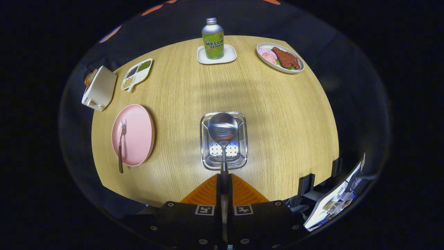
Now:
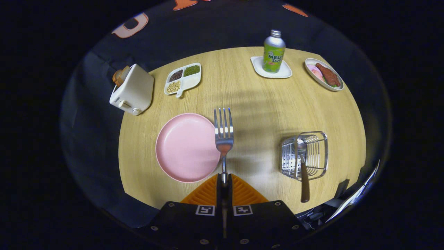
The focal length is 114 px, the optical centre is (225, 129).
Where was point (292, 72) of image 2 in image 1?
[237, 56]
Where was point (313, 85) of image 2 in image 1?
[262, 68]
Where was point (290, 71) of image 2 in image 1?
[235, 55]
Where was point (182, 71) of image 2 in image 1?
[137, 67]
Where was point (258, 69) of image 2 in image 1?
[200, 57]
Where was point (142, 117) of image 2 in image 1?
[106, 112]
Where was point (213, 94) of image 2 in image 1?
[156, 86]
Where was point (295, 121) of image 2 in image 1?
[229, 104]
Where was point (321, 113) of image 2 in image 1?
[265, 96]
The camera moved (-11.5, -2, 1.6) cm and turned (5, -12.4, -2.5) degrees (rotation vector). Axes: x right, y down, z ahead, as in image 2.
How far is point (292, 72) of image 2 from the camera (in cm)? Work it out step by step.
In image 1: (237, 56)
Lens distortion: too large to triangulate
Estimated depth: about 31.3 cm
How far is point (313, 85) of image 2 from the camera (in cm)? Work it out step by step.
In image 1: (262, 68)
Lens distortion: too large to triangulate
Estimated depth: about 28.2 cm
